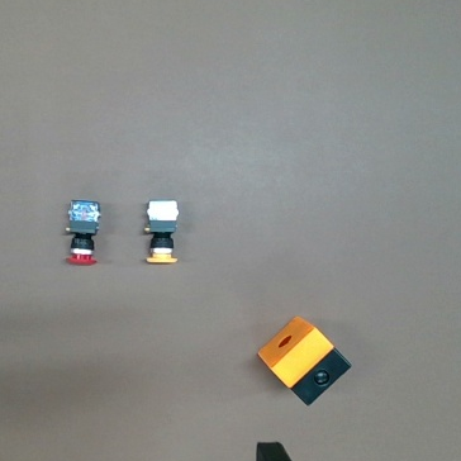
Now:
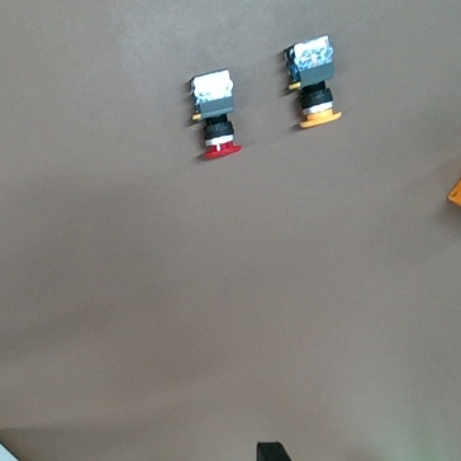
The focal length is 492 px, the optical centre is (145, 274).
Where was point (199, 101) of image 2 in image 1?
[71, 218]
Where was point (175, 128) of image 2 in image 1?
[54, 233]
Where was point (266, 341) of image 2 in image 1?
[85, 428]
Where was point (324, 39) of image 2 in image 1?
[173, 203]
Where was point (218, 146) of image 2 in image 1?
[78, 255]
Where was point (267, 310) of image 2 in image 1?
[92, 401]
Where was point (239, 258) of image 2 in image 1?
[79, 350]
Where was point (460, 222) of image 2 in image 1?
[265, 376]
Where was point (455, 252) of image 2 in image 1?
[258, 401]
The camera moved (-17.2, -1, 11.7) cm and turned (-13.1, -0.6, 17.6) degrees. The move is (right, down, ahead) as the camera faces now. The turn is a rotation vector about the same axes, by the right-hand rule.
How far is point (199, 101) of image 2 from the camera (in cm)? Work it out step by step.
Same point in image 1: (71, 218)
Lens distortion: small
Without the rotation = (71, 218) rotated by (13.1, 0.6, -17.6) degrees = (41, 127)
Shift in x = 41 − 199 = -158 px
Pixels from centre = 41 − 145 = -104 px
Depth = (focal length × move right − pixels from centre × move ahead) / shift = (492 × (-17.2) − (-104) × 11.7) / (-158) = (-8462.4 − (-1216.8)) / (-158) = -7245.6 / (-158) = 45.9 cm
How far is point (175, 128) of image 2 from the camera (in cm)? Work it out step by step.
Same point in image 1: (54, 233)
Lens distortion: small
Without the rotation = (54, 233) rotated by (13.1, 0.6, -17.6) degrees = (30, 148)
Shift in x = 30 − 175 = -145 px
Pixels from centre = 30 − 145 = -115 px
Depth = (focal length × move right − pixels from centre × move ahead) / shift = (492 × (-17.2) − (-115) × 11.7) / (-145) = (-8462.4 − (-1345.5)) / (-145) = -7116.9 / (-145) = 49.1 cm
